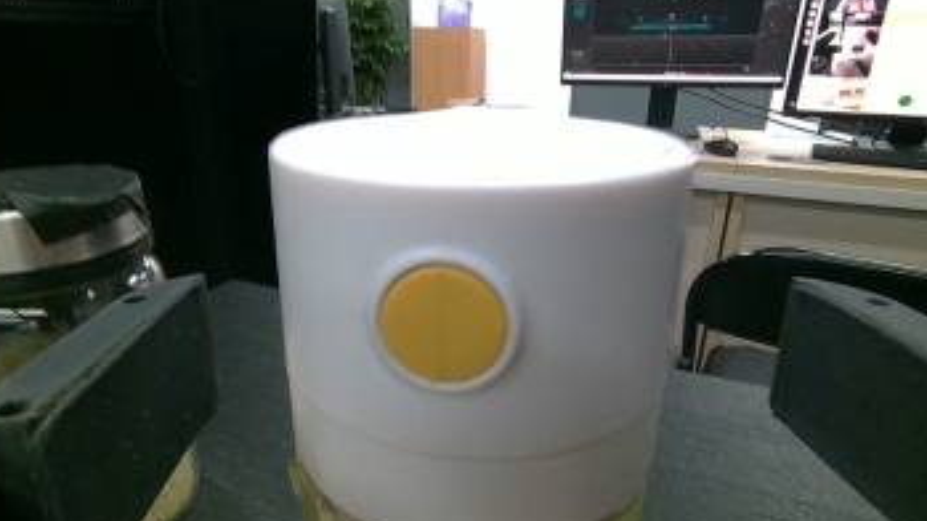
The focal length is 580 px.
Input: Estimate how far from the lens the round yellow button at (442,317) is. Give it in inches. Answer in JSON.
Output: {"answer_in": 2.4}
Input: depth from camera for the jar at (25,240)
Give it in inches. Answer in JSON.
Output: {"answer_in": 5.2}
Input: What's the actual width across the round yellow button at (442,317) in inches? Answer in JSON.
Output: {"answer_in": 0.5}
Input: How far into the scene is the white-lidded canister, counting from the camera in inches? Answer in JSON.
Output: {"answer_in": 2.3}
